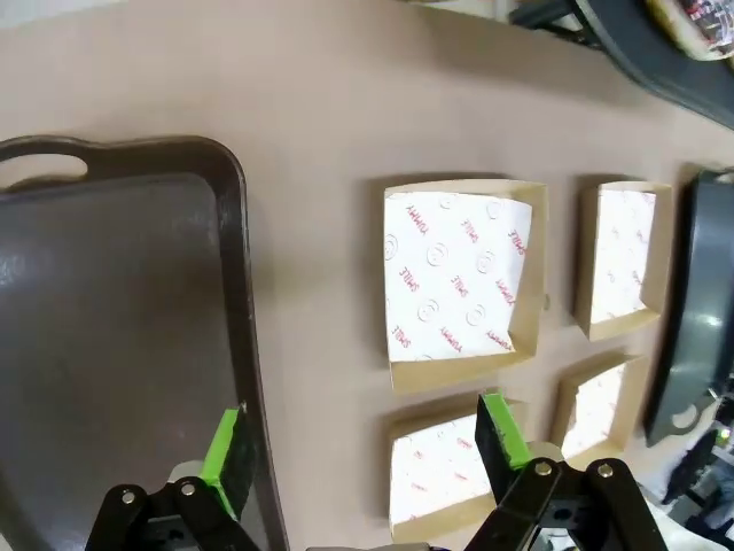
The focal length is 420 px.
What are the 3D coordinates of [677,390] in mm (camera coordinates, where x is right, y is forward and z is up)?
(462, 477, -163)

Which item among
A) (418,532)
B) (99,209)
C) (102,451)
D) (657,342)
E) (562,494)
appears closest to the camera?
(562,494)

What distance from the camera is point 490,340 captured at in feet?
1.10

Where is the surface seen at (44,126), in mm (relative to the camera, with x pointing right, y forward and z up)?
(-209, 198, 100)

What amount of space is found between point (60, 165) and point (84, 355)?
0.13m

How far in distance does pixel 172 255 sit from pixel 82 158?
0.280 feet

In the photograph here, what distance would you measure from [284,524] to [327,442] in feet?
0.33

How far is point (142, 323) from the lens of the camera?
0.812 ft

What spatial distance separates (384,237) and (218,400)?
0.17 m

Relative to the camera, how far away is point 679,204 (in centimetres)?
39.4

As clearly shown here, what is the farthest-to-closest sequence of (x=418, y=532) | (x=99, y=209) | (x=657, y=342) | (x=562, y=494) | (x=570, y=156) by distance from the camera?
(x=657, y=342)
(x=418, y=532)
(x=570, y=156)
(x=99, y=209)
(x=562, y=494)

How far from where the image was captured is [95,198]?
0.22 metres

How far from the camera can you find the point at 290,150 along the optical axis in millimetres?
255

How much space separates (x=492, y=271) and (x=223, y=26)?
269 mm

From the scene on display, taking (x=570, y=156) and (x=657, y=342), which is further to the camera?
(x=657, y=342)

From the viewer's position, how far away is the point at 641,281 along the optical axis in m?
0.39

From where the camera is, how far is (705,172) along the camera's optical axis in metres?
0.37

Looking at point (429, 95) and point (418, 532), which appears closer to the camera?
point (429, 95)

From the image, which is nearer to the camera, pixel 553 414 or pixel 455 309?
pixel 455 309

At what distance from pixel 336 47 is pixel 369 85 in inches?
1.37

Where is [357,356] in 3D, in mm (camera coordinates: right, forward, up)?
(-6, 305, -56)

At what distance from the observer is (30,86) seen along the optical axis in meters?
0.19

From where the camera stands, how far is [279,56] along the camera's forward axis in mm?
238
